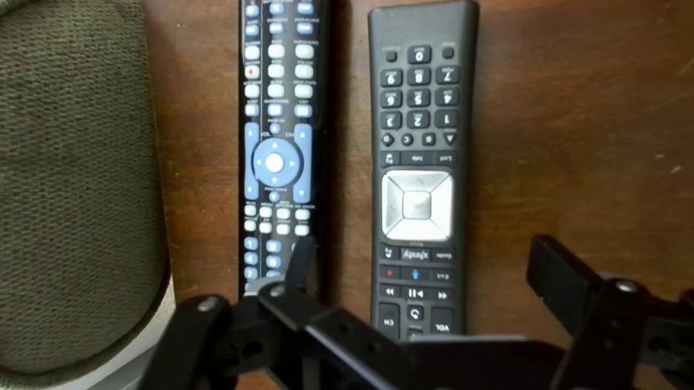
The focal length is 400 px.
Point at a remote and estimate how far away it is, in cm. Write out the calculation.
Position in the image: (423, 34)
Opposite edges: (372, 170), (467, 170)
Size in pixels = 467 − 372 = 95 px
Physical size ≈ 4.6 cm
Distance from the camera = focal length × physical size ÷ size in pixels = 400 × 4.6 ÷ 95 = 19.4 cm
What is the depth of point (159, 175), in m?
0.274
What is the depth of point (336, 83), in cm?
22.3
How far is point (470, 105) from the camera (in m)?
0.189
